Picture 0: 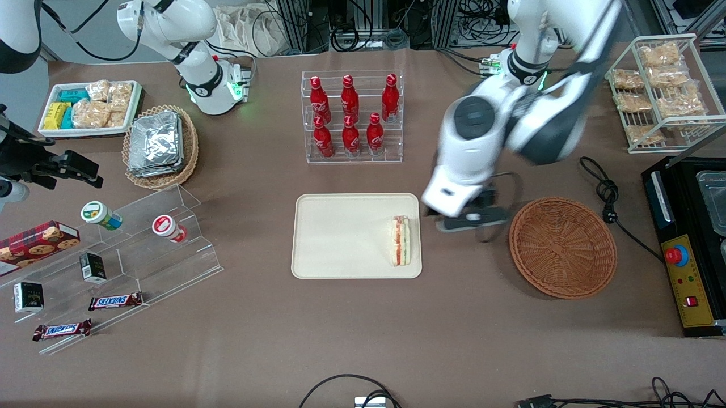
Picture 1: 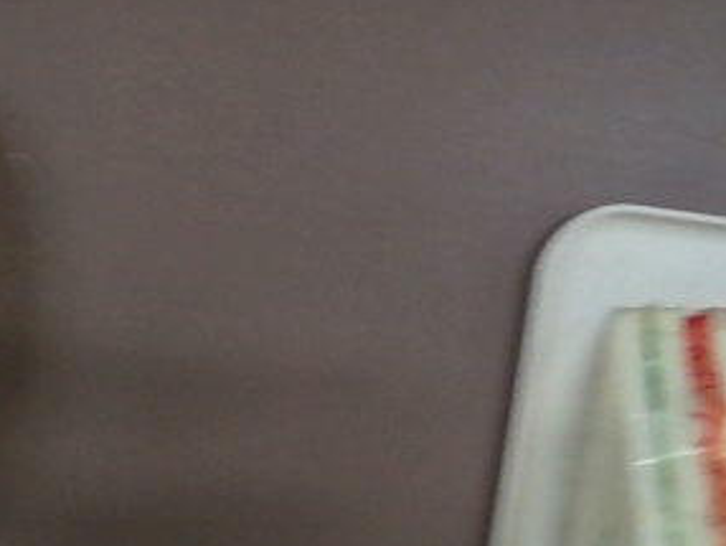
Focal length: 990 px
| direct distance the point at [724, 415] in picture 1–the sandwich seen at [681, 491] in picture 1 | 4 cm |
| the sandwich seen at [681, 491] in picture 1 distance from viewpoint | 33 cm |
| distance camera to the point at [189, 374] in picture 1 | 42 cm |
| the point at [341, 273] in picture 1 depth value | 42 cm |
